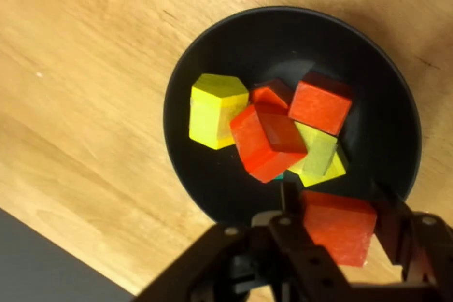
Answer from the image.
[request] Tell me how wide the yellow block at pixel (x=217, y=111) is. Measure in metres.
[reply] around 0.032 m
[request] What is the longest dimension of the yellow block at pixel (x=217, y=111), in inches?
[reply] around 2.0 in
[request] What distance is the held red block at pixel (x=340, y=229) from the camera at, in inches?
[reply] around 6.2 in
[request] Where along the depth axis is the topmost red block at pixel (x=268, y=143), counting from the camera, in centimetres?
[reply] around 21.9 cm
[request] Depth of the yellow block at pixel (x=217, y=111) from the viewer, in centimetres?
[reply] around 23.2 cm
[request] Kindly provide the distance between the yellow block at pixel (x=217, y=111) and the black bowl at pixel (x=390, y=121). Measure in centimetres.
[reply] around 11.5 cm
